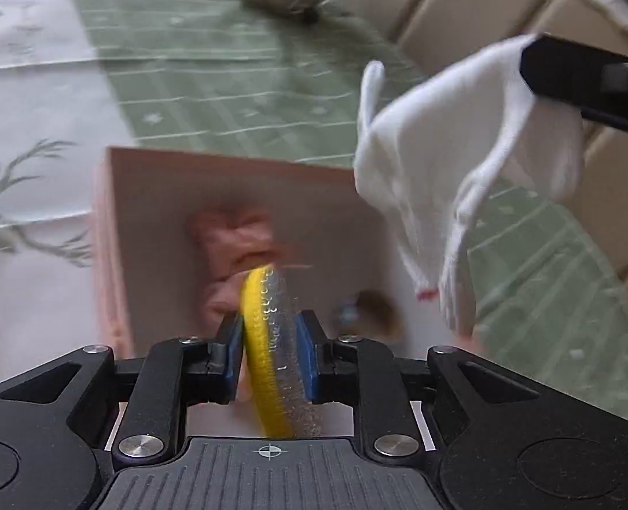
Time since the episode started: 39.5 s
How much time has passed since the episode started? 39.5 seconds
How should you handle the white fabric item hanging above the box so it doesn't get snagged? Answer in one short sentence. Grip it gently and keep its loose ends clear of the box's edges.
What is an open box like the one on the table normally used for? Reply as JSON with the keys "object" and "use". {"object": "open box", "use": "holding and storing items"}
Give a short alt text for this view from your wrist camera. Gripper over an open box on a table
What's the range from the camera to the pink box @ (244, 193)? The pink box @ (244, 193) sits about 25.9 cm away.
